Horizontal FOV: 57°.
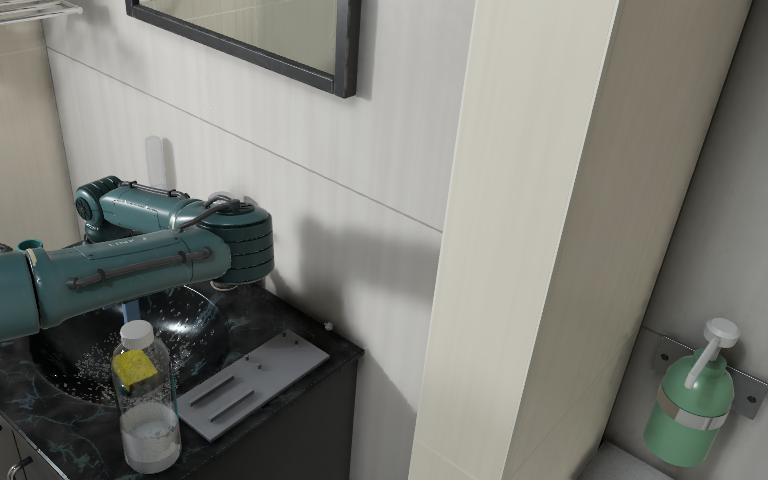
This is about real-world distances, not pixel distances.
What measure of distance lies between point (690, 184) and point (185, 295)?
88.1cm

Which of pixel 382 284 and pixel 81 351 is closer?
pixel 382 284

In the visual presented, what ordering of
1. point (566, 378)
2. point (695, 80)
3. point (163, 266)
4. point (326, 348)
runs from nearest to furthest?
point (695, 80) < point (566, 378) < point (163, 266) < point (326, 348)

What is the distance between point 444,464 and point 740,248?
1.207 ft

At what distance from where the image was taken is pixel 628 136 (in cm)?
49.3

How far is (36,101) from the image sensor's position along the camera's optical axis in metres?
1.504

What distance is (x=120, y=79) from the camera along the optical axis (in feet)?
4.382

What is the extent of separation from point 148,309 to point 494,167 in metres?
0.965

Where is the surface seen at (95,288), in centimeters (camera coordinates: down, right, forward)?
(4.8, -28.6, 70.1)

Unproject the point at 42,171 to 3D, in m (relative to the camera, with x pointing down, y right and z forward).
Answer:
(-0.153, -0.763, 1.577)

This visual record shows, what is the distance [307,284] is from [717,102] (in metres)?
0.722

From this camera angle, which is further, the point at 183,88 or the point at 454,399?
the point at 183,88

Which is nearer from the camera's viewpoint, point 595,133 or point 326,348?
point 595,133

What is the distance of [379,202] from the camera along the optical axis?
1014mm

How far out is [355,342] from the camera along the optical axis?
117.4 cm

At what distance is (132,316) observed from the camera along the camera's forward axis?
107.6cm

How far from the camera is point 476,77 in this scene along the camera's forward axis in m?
0.459

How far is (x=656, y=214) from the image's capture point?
656 mm

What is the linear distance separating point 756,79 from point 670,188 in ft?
0.402

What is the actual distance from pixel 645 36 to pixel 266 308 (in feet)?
2.961

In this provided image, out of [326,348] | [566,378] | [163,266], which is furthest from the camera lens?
[326,348]

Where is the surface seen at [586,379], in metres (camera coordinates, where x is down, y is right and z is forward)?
(0.138, 0.201, 0.700)

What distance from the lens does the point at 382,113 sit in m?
0.947
